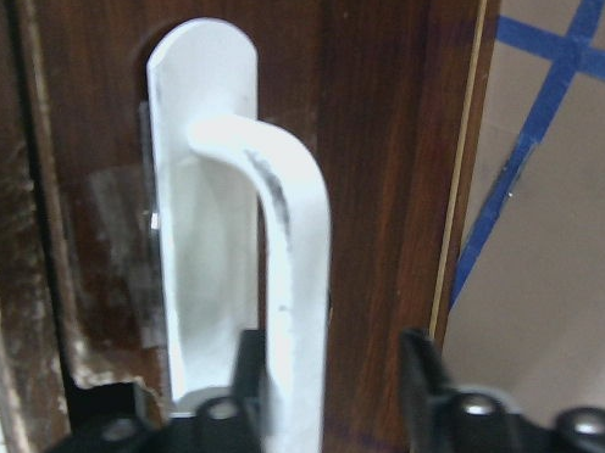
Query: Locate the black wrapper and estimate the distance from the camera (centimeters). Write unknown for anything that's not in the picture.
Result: unknown
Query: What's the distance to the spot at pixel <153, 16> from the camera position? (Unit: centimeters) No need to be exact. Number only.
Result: 12
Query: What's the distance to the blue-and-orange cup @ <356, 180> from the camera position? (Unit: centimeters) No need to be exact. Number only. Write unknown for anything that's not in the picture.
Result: unknown
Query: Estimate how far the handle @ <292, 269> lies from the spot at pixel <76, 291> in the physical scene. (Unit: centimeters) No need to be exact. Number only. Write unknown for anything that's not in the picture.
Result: 5
